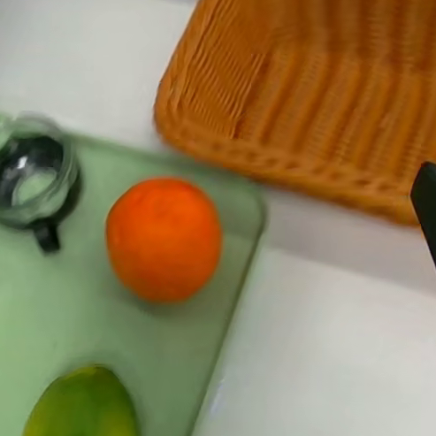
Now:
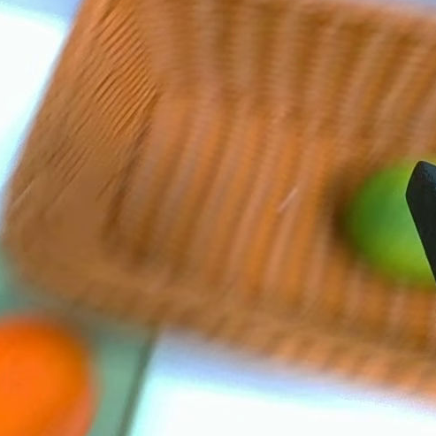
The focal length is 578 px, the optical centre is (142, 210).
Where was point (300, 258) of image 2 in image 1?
[396, 165]
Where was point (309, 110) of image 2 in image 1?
[406, 51]
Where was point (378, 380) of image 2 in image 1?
out of view
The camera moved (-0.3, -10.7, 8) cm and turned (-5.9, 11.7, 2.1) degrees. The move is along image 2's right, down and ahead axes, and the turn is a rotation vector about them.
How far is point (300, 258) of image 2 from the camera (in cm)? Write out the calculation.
Same point in image 1: (396, 165)
Lens distortion: small
Corrected for the turn = (396, 165) rotated by (5.9, -11.7, -2.1) degrees = (265, 102)
Shift in y = 102 - 258 = -156 px
Pixels from centre = 102 - 210 = -108 px
Depth = (focal length * move down - pixels from centre * move ahead) / shift = (578 * (-10.7) - (-108) * 8) / (-156) = (-6184.6 - (-864)) / (-156) = -5320.6 / (-156) = 34.1 cm
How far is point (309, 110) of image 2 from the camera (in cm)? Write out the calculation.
Same point in image 1: (406, 51)
Lens distortion: small
Corrected for the turn = (406, 51) rotated by (5.9, -11.7, -2.1) degrees = (273, -9)
Shift in y = -9 - 110 = -119 px
Pixels from centre = -9 - 210 = -219 px
Depth = (focal length * move down - pixels from centre * move ahead) / shift = (578 * (-10.7) - (-219) * 8) / (-119) = (-6184.6 - (-1752)) / (-119) = -4432.6 / (-119) = 37.2 cm
